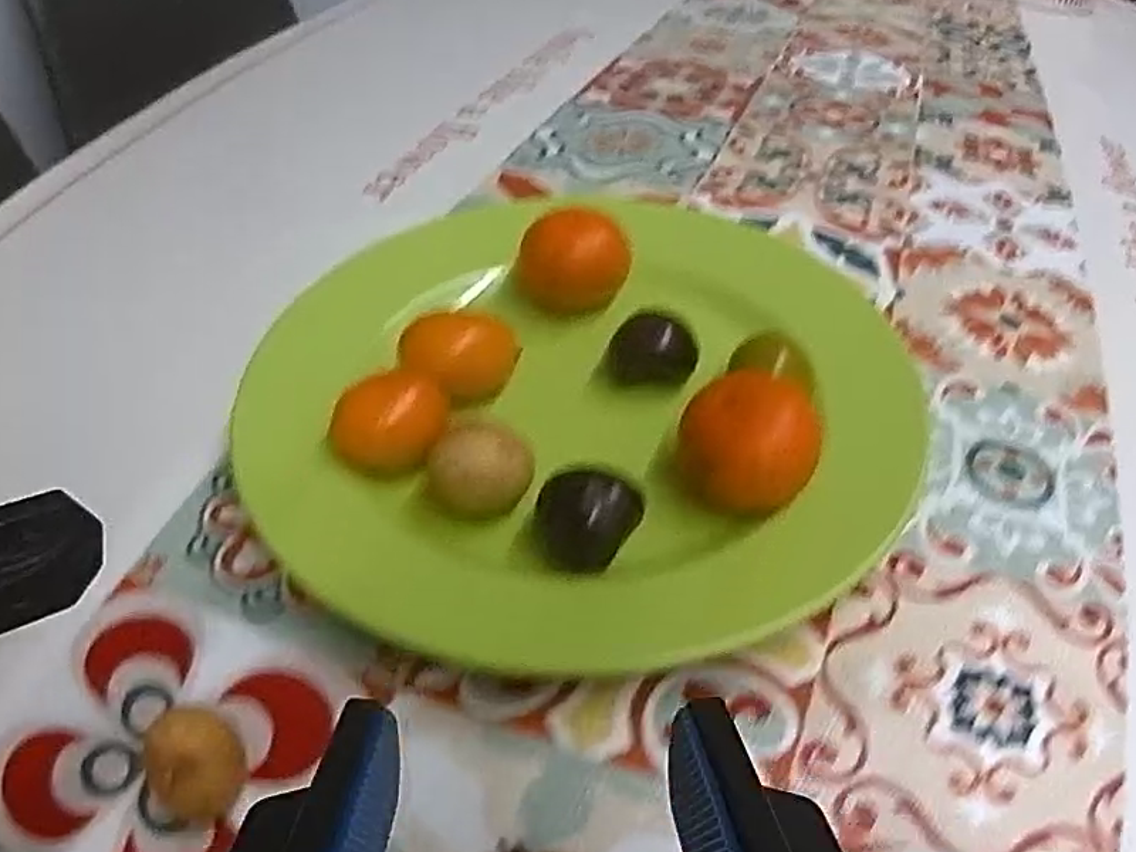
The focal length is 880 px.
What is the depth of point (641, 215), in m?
0.34
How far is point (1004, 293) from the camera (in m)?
0.33
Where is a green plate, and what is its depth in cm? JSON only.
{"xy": [469, 594], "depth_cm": 22.1}
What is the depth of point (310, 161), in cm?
44.2
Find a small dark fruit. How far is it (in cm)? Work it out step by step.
Location: (588, 510)
Endpoints: (549, 560), (614, 474)
Size in the image = √((614 − 549)² + (560 − 474)²) = 108 px
Physical size ≈ 2.8 cm
Depth = focal length × physical size / size in the image = 880 × 2.8 / 108 = 22.8 cm
